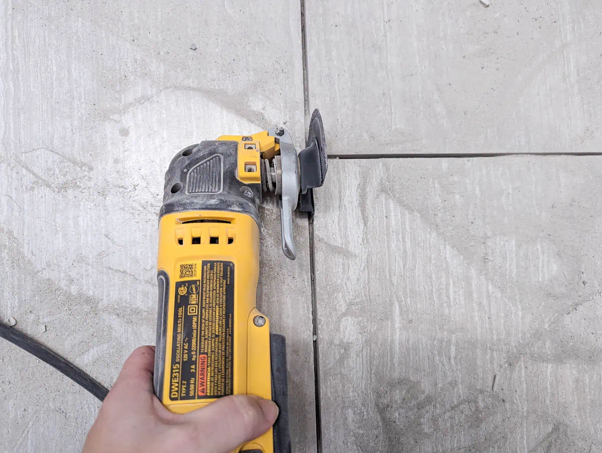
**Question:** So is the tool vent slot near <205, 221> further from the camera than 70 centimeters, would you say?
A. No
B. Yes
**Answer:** A

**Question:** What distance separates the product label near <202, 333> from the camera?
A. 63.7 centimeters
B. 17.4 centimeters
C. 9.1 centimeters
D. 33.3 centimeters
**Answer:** D

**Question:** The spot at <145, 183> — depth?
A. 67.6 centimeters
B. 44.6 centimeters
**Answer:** B

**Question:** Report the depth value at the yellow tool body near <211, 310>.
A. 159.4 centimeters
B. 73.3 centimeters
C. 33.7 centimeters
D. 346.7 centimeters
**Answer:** C

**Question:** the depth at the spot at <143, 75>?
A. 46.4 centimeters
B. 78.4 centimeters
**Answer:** A

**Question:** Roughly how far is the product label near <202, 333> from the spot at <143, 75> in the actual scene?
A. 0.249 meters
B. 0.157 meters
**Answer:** A

